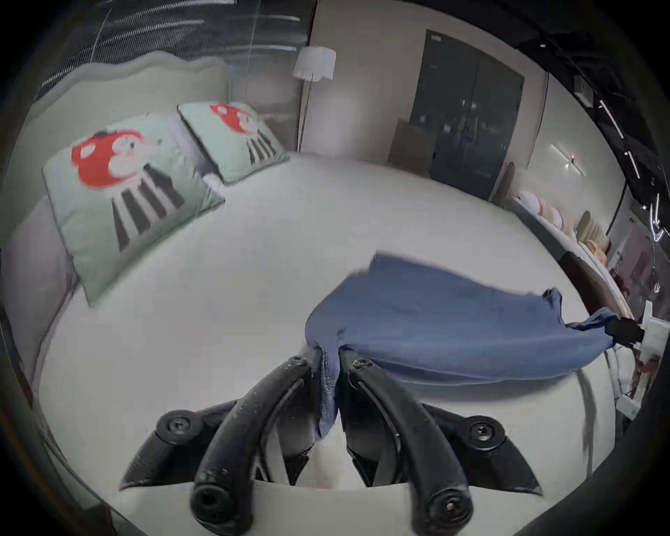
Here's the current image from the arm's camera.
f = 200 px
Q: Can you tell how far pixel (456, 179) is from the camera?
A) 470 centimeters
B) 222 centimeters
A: B
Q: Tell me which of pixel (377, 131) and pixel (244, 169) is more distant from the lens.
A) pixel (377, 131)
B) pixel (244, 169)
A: A
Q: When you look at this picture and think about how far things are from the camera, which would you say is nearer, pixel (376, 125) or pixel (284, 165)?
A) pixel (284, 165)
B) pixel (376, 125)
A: A
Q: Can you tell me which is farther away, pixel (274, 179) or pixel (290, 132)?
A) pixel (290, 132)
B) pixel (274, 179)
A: A
